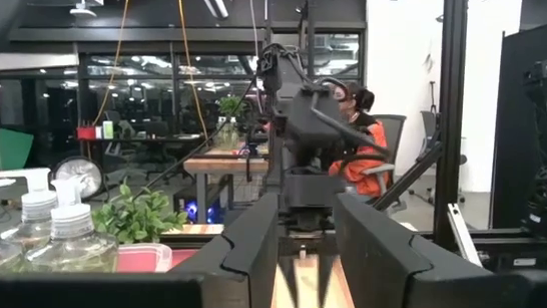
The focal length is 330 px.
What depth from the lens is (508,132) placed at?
2663mm

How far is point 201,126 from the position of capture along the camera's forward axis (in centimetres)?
400.2

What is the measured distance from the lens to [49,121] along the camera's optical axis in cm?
425.8

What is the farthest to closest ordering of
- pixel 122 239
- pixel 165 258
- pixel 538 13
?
pixel 538 13, pixel 122 239, pixel 165 258

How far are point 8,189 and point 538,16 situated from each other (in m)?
4.663

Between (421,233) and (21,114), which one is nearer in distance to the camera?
(421,233)

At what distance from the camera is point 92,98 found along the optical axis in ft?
13.452

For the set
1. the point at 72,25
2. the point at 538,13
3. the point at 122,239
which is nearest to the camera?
the point at 122,239

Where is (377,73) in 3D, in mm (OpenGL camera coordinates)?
(1266, 979, -3934)

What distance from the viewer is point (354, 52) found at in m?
4.144

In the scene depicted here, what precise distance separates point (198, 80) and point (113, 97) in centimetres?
110.3

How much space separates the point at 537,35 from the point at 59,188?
10.479 ft

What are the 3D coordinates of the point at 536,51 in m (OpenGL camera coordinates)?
(1.993, 0.774, -2.399)

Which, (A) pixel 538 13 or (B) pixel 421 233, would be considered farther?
(A) pixel 538 13

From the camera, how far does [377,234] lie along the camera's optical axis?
0.074 meters

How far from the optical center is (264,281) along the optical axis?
0.257 ft

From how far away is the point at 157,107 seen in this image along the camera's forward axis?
13.254 feet

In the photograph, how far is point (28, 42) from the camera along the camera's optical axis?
4122 mm

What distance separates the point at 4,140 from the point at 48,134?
466 millimetres

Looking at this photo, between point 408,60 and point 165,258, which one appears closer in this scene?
point 165,258

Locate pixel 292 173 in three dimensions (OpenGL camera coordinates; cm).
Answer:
(2.1, -2.1, -36.4)

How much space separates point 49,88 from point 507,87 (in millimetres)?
5118

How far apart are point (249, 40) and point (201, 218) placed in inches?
99.68
